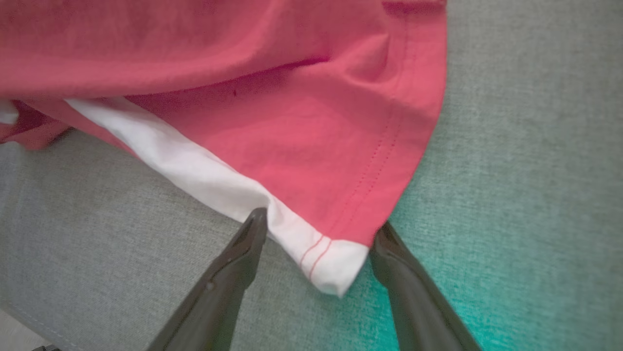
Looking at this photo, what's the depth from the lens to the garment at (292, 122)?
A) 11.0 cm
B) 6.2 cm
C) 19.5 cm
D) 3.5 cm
A
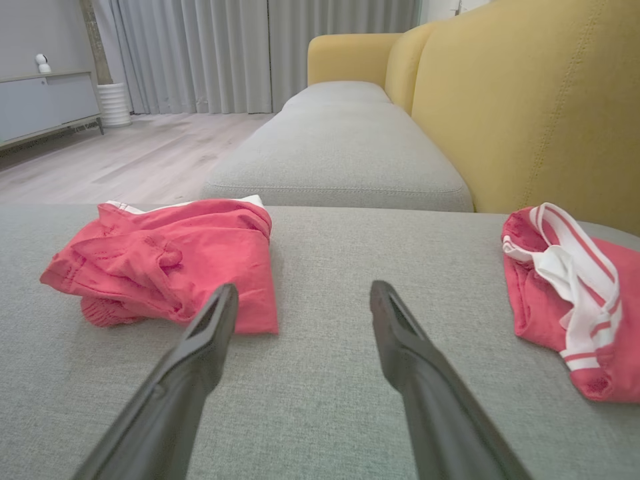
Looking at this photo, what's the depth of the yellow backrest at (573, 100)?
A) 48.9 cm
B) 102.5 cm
A
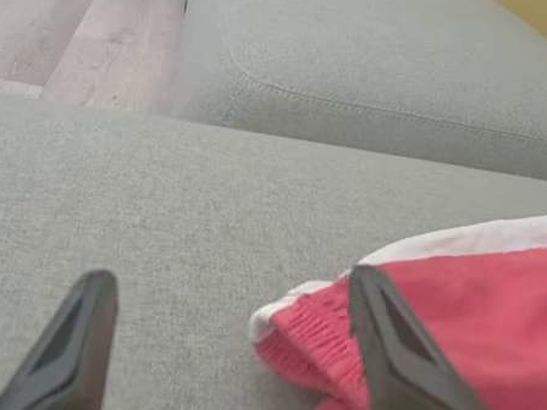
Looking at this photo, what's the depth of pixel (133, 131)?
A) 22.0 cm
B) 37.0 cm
B
